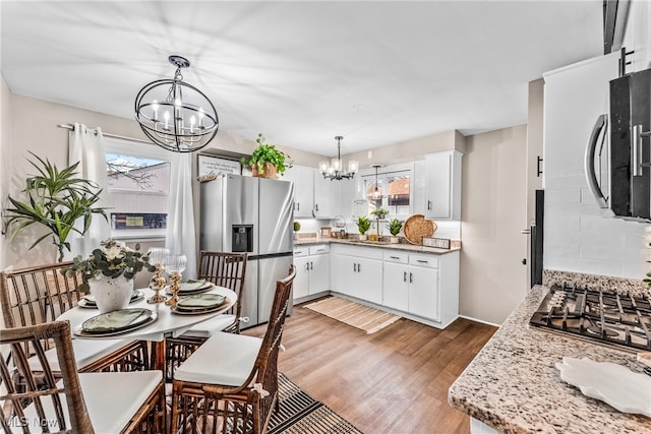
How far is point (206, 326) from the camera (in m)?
1.862
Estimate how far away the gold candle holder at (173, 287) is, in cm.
176.2
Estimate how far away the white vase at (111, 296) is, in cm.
150.4
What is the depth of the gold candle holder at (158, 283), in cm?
175.2
